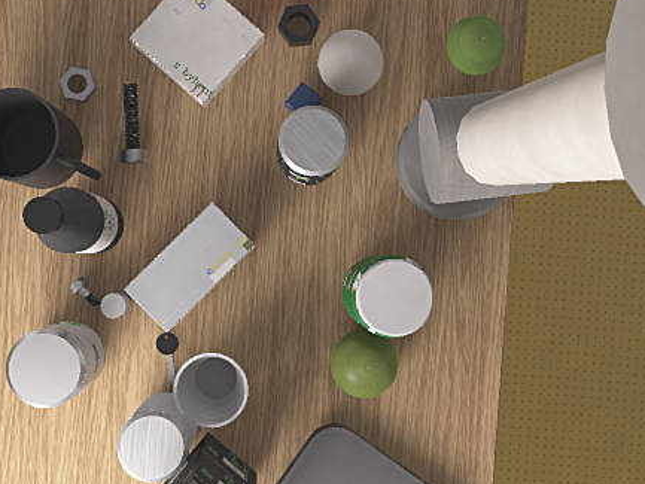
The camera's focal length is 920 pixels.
lens-to-bolt at <131, 128> distance (inches): 37.0
the key at <169, 350> range from camera (inches): 37.6
the cap at <115, 304> distance to camera (inches): 36.4
closer to viewer pixel <639, 164> vs pixel <563, 298>: pixel <639, 164>
pixel <380, 328> observed depth (inches): 32.9
